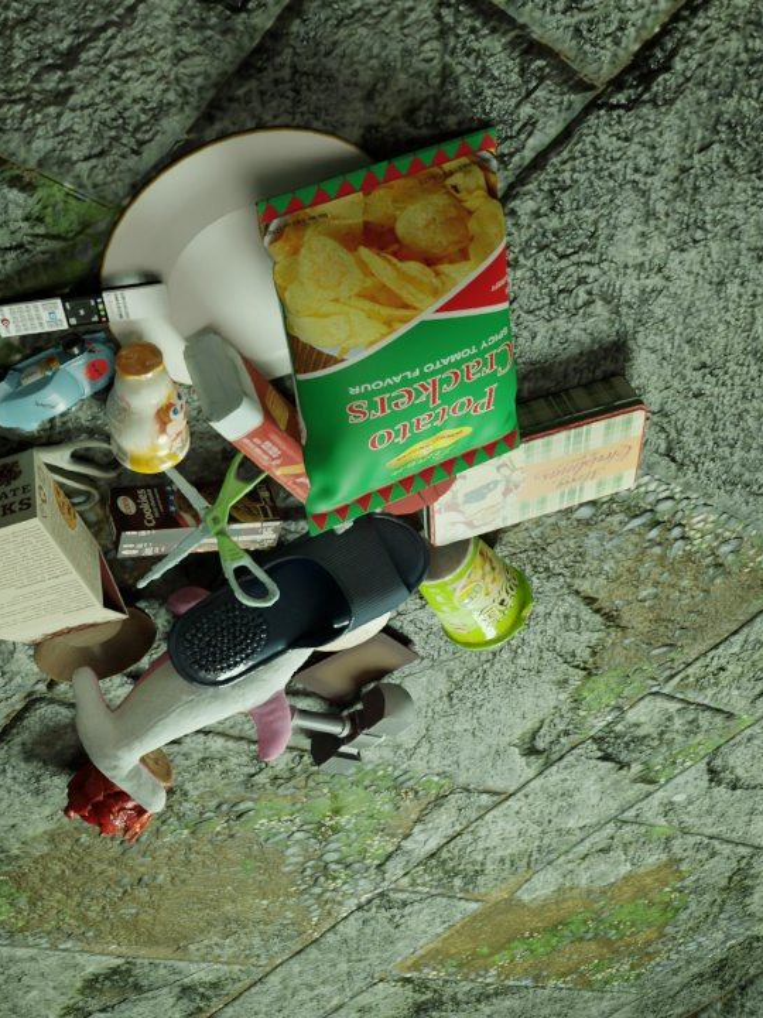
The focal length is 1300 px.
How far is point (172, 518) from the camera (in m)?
1.09
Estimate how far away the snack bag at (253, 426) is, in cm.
101.8
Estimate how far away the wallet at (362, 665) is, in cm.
138.0
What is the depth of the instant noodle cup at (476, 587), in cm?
124.6
